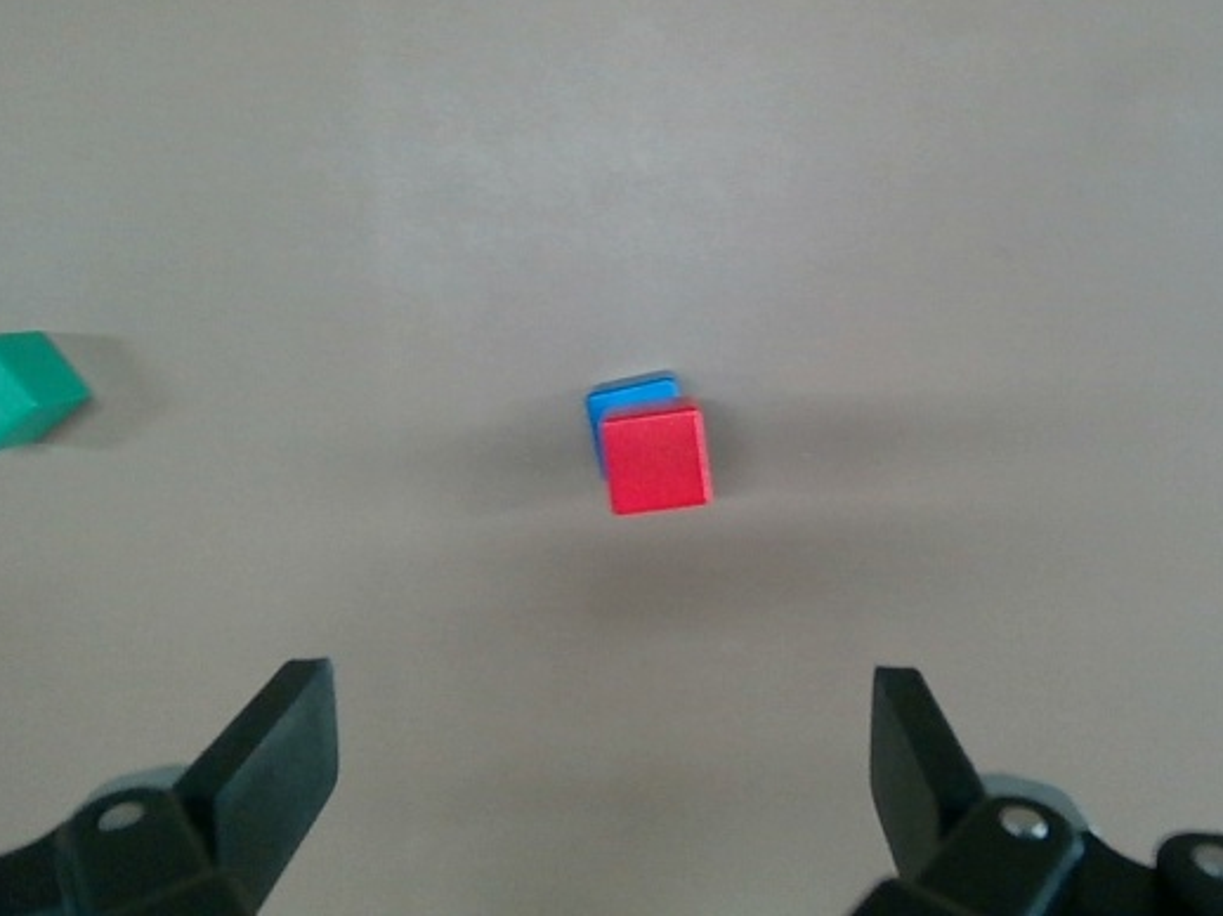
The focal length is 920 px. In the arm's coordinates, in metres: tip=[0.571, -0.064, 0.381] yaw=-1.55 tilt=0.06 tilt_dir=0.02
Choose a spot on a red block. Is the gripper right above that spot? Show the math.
Red block: pixel (659, 459)
Going straight down, the gripper lands at: (644, 444)
Offset right in the picture ~ 0.007 m
Offset up in the picture ~ -0.007 m
Picture right, in the arm's axes = (cos(yaw), sin(yaw)) = (cos(-1.55), sin(-1.55)) = (0.021, -1.000)
Picture up, in the arm's axes = (-sin(yaw), cos(yaw)) = (1.000, 0.021)
Move = offset right * picture right + offset up * picture up = 0.007 * (0.021, -1.000) + (-0.007) * (1.000, 0.021) = (-0.007, -0.007) m
New position = tip + move = (0.571, -0.064) + (-0.007, -0.007) = (0.564, -0.071) m
Distance to move = sqrt((-0.007)**2 + (-0.007)**2) = 0.010 m
Lined up (within 0.02 m)? 0.010 < 0.02, so yes
